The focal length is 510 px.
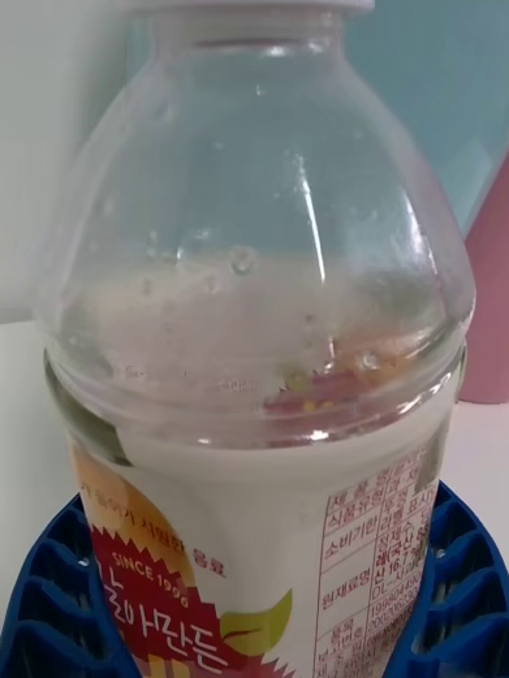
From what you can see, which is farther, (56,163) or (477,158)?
(56,163)

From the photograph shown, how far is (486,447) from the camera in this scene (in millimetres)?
305

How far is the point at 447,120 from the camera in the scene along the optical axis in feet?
0.493

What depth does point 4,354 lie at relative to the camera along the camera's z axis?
28.9 centimetres

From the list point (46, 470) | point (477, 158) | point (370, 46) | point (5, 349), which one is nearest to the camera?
point (370, 46)

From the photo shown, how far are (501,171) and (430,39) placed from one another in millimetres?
138

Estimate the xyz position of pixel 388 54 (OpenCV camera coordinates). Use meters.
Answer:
(0.036, -0.077, 0.133)

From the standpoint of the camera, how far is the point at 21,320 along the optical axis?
1.030 ft

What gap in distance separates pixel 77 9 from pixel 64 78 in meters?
0.031

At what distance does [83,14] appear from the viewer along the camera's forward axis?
23.0 cm

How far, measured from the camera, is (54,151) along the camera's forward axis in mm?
262

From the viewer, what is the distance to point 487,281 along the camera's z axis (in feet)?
0.921

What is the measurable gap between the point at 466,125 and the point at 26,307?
262mm

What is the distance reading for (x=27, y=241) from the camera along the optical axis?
286 millimetres

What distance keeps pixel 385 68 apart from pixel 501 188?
145mm

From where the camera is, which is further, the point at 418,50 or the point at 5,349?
the point at 5,349

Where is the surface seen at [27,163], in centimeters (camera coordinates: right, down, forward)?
(-11.6, -9.0, 26.0)

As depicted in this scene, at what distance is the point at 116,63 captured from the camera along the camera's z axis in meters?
0.249

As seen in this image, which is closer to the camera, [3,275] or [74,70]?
[74,70]

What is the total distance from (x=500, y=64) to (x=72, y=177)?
8.52 inches

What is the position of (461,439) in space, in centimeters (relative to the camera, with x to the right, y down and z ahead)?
(12.4, 6.0, 30.6)

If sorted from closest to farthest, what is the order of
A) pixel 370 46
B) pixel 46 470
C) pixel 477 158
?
pixel 370 46 < pixel 477 158 < pixel 46 470

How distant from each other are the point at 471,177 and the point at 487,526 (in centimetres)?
17.7
